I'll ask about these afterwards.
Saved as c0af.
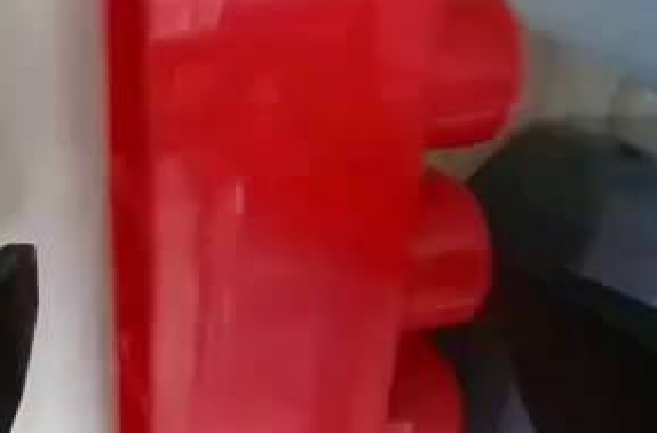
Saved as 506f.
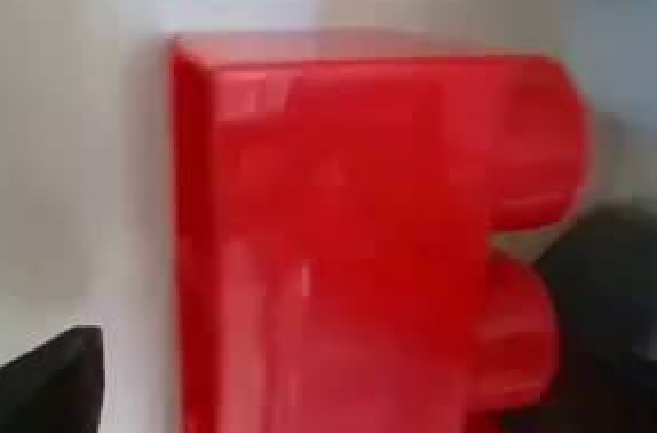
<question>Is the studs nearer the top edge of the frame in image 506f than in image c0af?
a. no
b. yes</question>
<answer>a. no</answer>
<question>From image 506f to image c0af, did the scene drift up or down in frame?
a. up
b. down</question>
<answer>a. up</answer>
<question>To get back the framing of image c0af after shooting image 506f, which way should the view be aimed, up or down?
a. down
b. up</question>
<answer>a. down</answer>
